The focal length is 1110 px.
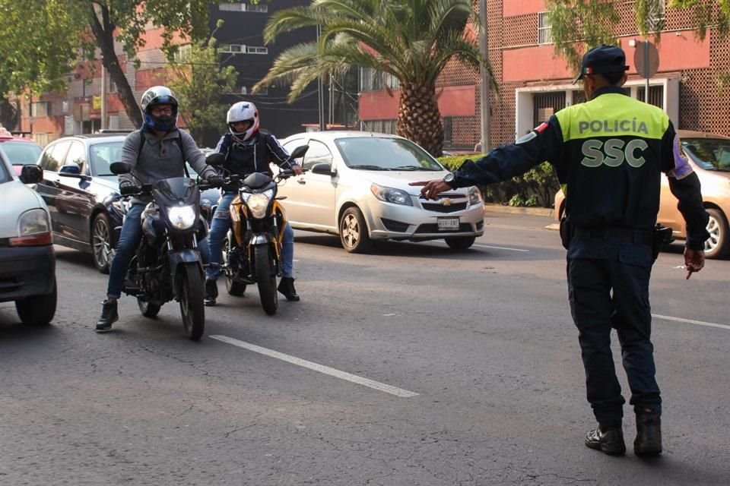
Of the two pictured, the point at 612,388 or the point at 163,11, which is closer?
the point at 612,388

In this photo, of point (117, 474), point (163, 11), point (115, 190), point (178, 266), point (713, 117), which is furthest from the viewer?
point (163, 11)

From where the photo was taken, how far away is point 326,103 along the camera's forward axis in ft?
207

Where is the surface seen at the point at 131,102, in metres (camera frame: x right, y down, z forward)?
(-8.10, -4.88, 38.53)

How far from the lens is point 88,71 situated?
6856cm

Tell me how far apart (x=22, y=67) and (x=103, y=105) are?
11939 millimetres

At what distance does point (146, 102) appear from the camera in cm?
849

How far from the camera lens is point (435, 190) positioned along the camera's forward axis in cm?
530

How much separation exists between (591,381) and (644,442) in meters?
0.36

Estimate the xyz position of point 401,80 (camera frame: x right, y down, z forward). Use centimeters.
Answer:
(87, -393, 2670)

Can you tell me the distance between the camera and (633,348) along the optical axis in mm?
5109

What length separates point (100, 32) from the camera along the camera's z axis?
39406 mm

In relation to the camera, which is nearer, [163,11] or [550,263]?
[550,263]

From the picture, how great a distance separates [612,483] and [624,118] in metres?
1.62

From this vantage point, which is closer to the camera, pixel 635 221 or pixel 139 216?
pixel 635 221

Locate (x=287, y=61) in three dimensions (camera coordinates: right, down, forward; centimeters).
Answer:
(-200, -466, 2850)

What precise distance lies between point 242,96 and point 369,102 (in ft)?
57.8

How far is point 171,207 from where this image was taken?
808 centimetres

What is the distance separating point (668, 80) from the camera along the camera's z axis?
104ft

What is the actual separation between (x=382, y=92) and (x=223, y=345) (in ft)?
124

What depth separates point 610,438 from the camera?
513 cm

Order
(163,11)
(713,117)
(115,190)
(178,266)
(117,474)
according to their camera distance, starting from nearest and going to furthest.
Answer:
(117,474) < (178,266) < (115,190) < (713,117) < (163,11)

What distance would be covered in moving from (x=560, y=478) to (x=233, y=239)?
17.8 ft
